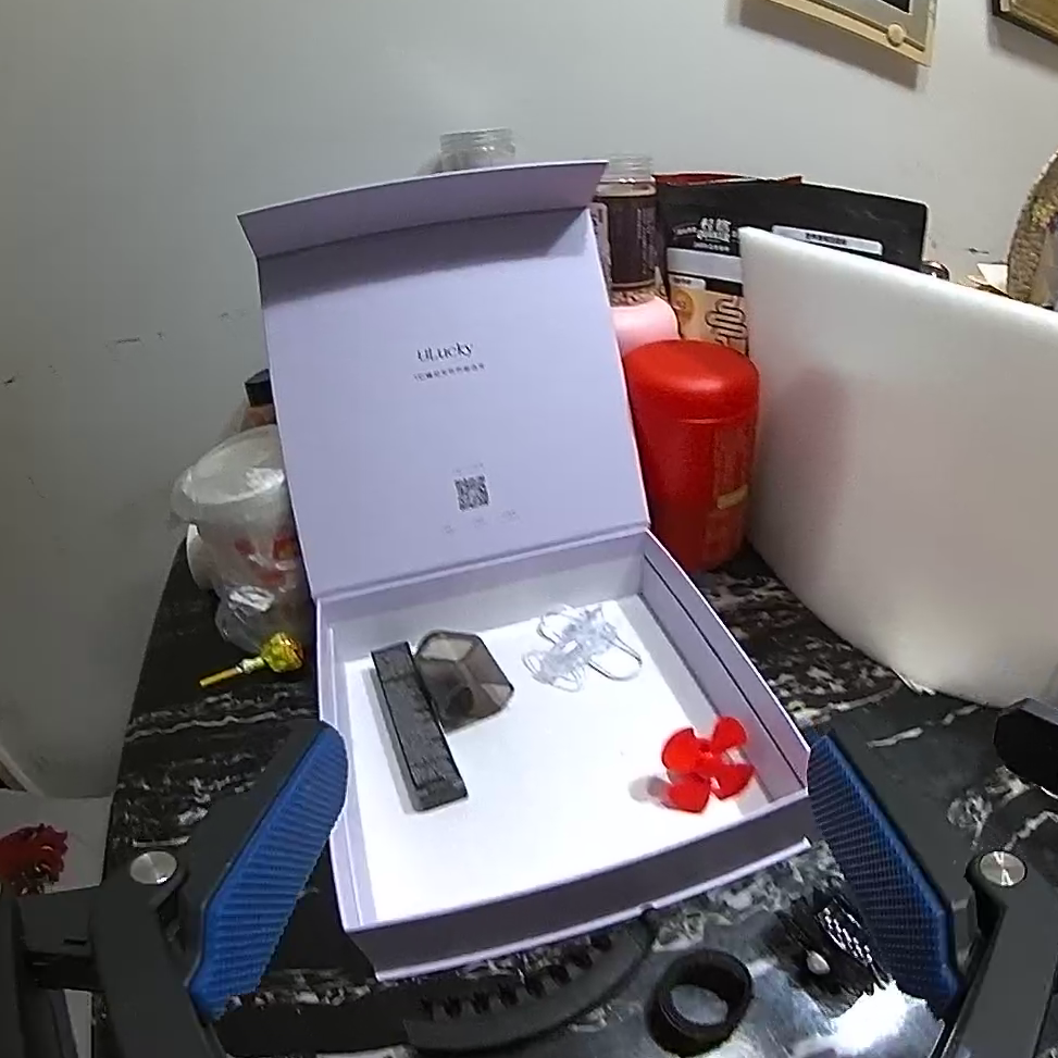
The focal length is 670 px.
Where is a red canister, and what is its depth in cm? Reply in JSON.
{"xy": [692, 393], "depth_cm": 40.9}
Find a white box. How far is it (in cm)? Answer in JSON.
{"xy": [438, 314], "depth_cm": 39.4}
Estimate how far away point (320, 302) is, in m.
0.38
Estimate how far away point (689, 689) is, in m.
0.40
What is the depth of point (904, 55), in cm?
49.6
